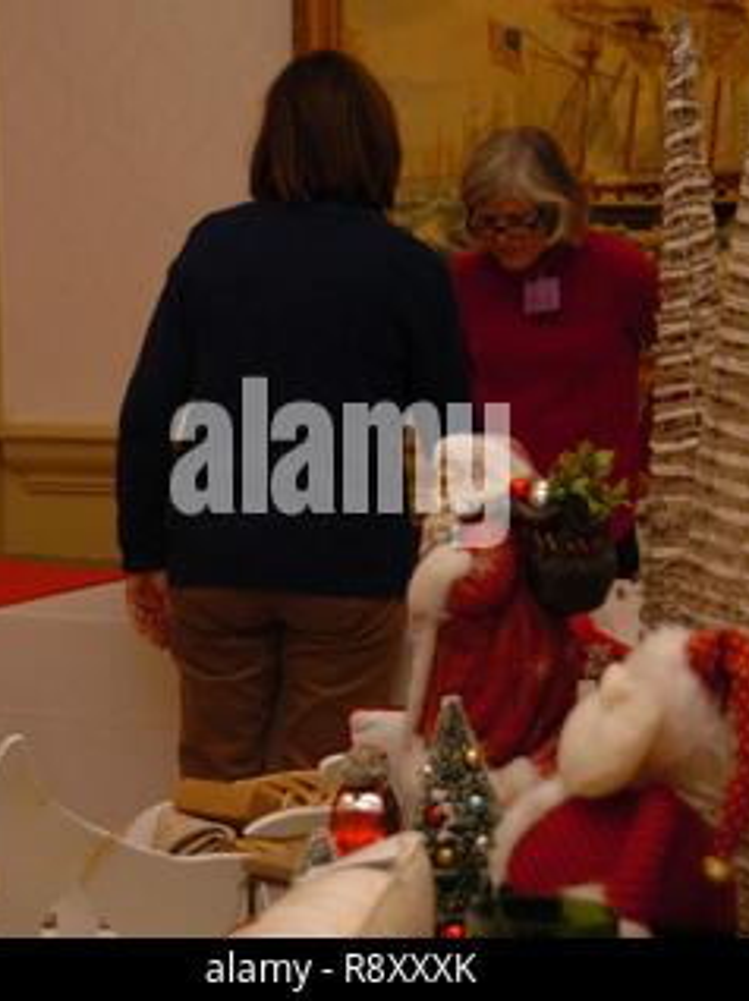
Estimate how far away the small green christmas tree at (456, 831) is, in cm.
140.4
